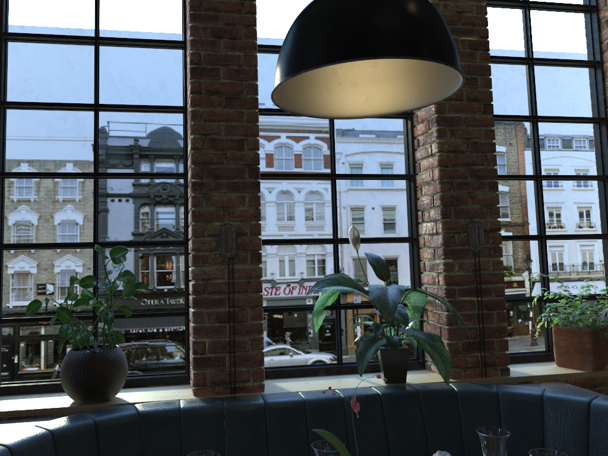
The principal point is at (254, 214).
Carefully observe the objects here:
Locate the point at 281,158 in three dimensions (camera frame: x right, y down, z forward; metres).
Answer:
(0.14, -0.29, 2.74)

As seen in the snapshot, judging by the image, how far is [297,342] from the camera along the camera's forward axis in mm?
2668

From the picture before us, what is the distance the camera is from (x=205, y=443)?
2068 millimetres

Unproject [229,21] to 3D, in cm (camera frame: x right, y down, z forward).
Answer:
(-12, -91, 246)

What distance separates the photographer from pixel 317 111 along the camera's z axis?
1709mm

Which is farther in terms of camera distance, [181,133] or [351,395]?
[181,133]

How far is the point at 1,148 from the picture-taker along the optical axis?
2488 mm

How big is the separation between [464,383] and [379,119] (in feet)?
4.59

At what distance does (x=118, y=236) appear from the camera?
2563mm

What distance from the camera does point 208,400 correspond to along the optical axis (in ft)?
7.20

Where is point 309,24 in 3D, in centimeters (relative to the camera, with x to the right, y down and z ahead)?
(14, -48, 133)

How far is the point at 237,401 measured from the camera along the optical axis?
218 centimetres

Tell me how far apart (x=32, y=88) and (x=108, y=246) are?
2.83 feet

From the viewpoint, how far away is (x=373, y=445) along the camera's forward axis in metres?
2.17

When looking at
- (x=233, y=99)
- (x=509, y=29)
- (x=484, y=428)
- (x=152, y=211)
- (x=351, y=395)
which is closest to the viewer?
(x=484, y=428)

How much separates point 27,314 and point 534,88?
2920mm

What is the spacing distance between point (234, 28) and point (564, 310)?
2.32m

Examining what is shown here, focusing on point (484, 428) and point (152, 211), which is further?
point (152, 211)

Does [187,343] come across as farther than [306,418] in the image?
Yes

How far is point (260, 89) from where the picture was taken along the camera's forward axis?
2756mm

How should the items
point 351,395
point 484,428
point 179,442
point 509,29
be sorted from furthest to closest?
point 509,29, point 351,395, point 179,442, point 484,428

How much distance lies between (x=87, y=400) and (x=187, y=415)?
0.43 meters

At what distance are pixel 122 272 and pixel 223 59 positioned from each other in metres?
1.09
